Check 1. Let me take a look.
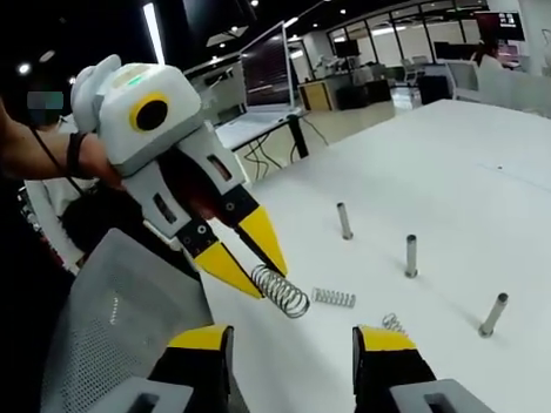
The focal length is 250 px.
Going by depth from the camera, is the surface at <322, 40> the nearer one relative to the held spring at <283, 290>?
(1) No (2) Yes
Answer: (1)
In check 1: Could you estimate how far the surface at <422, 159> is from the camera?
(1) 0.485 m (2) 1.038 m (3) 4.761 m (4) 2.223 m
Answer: (1)
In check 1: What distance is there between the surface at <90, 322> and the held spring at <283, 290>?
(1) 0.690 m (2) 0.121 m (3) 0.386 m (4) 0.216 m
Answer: (4)
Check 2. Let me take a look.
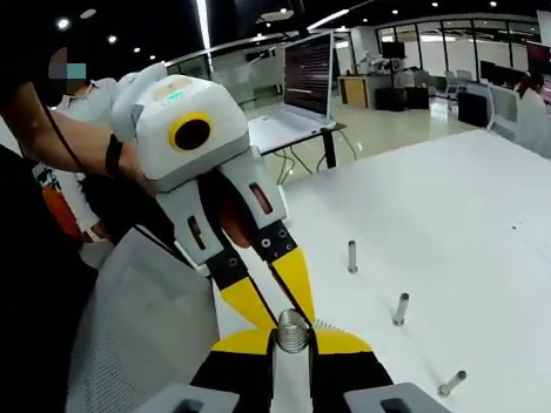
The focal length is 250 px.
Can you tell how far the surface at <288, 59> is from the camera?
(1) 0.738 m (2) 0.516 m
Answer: (1)
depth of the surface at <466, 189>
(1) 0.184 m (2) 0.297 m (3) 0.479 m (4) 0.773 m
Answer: (3)
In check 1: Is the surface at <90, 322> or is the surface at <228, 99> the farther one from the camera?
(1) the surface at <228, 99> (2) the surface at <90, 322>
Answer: (1)
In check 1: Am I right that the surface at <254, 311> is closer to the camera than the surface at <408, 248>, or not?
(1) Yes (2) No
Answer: (2)
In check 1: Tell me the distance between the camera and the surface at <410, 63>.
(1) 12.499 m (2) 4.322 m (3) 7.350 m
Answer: (2)
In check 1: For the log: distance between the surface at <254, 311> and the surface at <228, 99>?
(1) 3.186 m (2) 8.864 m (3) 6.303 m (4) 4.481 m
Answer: (3)
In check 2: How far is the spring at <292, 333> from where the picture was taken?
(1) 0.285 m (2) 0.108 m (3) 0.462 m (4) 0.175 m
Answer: (2)
